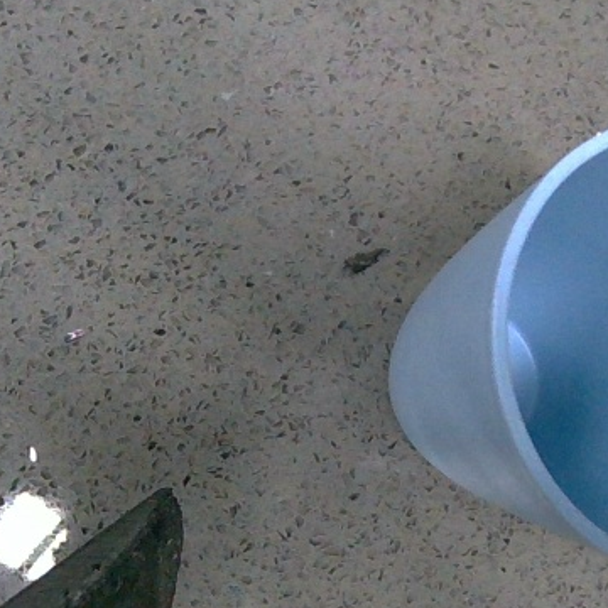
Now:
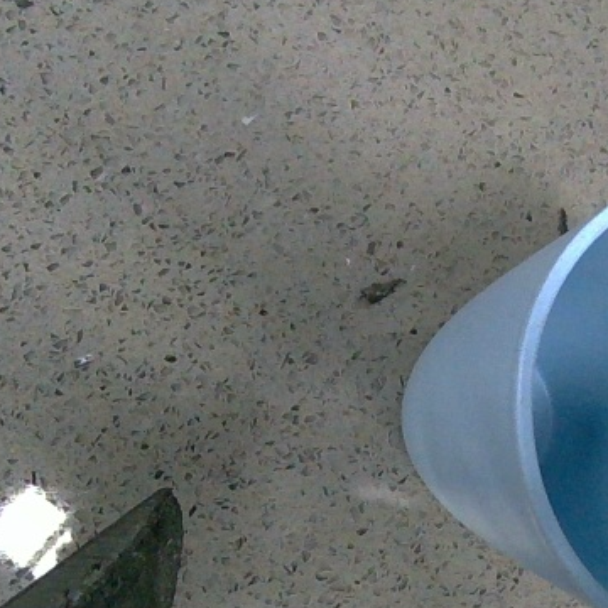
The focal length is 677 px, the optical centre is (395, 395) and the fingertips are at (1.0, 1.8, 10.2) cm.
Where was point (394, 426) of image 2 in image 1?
[381, 392]
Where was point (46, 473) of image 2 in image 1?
[41, 447]
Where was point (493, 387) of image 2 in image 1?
[468, 333]
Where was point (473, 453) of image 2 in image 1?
[457, 407]
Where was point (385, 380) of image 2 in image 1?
[372, 348]
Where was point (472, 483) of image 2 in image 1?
[458, 437]
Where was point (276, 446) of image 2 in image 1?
[266, 415]
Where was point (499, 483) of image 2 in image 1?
[483, 433]
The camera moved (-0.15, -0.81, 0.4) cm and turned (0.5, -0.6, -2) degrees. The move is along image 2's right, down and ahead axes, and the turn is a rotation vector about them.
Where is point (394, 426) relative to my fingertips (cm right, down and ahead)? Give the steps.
Same point in image 1: (381, 392)
Lens distortion: small
Without the rotation = (381, 392) rotated by (-0.5, 0.6, 2) degrees = (388, 398)
Disparity in y = 398 - 426 = -28 px
Pixels from centre = 398 - 395 = 3 px
Depth = (focal length * move down - pixels from centre * move ahead) / disparity = (677 * (-0.81) - 3 * 0.4) / (-28) = (-548.37 - 1.2) / (-28) = -549.57 / (-28) = 19.6 cm
Right of the camera = (x - centre x) * depth / focal length = (394 - 395) * 19.6 / 677 = 0.0 cm
Down from the camera = (y - centre y) * depth / focal length = (426 - 395) * 19.6 / 677 = 0.9 cm
From the fingertips = (right, down, depth) - fingertips = (0.0, 0.9, 19.6) - (1.0, 1.8, 10.2) = (-1.0, -0.9, 9.4) cm
Between the fingers? no
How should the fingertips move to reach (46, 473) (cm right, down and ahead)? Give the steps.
Same point in image 1: (41, 447)
Lens distortion: small
Without the rotation = (41, 447) rotated by (-0.5, 0.6, 2) degrees = (48, 440)
Disparity in y = 440 - 473 = -33 px
Pixels from centre = 440 - 395 = 45 px
Depth = (focal length * move down - pixels from centre * move ahead) / disparity = (677 * (-0.81) - 45 * 0.4) / (-33) = (-548.37 - 18) / (-33) = -566.37 / (-33) = 17.2 cm
Right of the camera = (x - centre x) * depth / focal length = (46 - 395) * 17.2 / 677 = -8.9 cm
Down from the camera = (y - centre y) * depth / focal length = (473 - 395) * 17.2 / 677 = 2.0 cm
From the fingertips = (right, down, depth) - fingertips = (-8.9, 2.0, 17.2) - (1.0, 1.8, 10.2) = (-9.9, 0.2, 7.0) cm
Between the fingers? no
